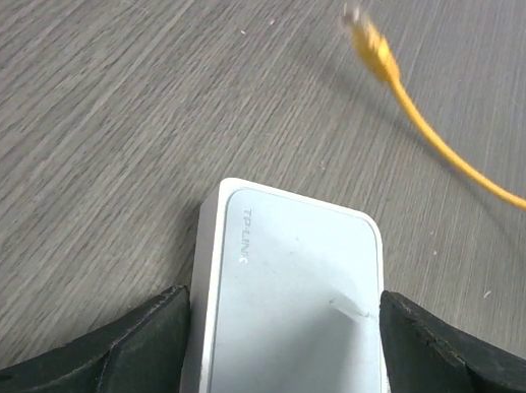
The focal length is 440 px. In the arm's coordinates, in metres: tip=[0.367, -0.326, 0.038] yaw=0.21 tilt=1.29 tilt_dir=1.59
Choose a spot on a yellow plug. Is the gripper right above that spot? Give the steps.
Yellow plug: at (369, 43)
Where the gripper would land: (282, 299)
Offset right in the picture: about 0.056 m
Offset up in the picture: about 0.148 m
Picture right, in the arm's axes = (cos(yaw), sin(yaw)) = (cos(0.21), sin(0.21)) = (0.978, 0.208)
Picture up, in the arm's axes = (-sin(yaw), cos(yaw)) = (-0.208, 0.978)
Move = offset right * picture right + offset up * picture up = 0.056 * (0.978, 0.208) + 0.148 * (-0.208, 0.978) = (0.024, 0.156) m
Target = tip + move = (0.367, -0.326) + (0.024, 0.156) = (0.391, -0.170) m
Distance to move = sqrt(0.024^2 + 0.156^2) = 0.158 m
Lined up (within 0.02 m)? 0.158 >= 0.02, so no
